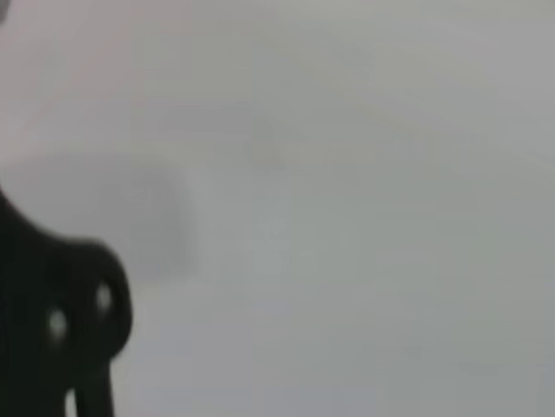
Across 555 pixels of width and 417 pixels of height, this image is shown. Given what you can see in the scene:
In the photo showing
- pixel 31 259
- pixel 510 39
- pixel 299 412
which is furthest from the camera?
pixel 510 39

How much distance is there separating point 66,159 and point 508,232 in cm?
19.5

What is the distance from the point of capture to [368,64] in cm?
52.0

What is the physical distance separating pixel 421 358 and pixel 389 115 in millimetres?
127

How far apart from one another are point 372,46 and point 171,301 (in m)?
0.198

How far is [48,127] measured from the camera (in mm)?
404

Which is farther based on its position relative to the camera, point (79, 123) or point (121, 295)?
point (79, 123)

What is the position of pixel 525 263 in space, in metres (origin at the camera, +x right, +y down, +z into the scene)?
(0.103, 0.023, 0.483)

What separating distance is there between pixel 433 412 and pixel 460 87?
0.192 meters

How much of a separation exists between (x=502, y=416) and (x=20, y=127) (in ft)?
0.656

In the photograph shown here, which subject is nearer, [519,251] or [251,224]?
[251,224]

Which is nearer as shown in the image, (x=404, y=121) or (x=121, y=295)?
(x=121, y=295)

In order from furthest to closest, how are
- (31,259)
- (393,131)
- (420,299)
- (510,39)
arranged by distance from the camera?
1. (510,39)
2. (393,131)
3. (420,299)
4. (31,259)

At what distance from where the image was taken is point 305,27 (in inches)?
20.25

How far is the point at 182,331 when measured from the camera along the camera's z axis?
1.231ft

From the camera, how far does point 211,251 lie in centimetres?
40.3

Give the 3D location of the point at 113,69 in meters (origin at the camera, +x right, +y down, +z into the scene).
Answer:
(-0.062, -0.053, 0.439)

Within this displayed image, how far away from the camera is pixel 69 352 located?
138 millimetres

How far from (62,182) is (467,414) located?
0.164m

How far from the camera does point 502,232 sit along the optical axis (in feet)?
1.604

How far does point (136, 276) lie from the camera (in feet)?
1.249

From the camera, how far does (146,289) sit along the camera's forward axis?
1.243ft

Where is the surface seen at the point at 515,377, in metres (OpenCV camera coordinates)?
(0.090, 0.064, 0.436)
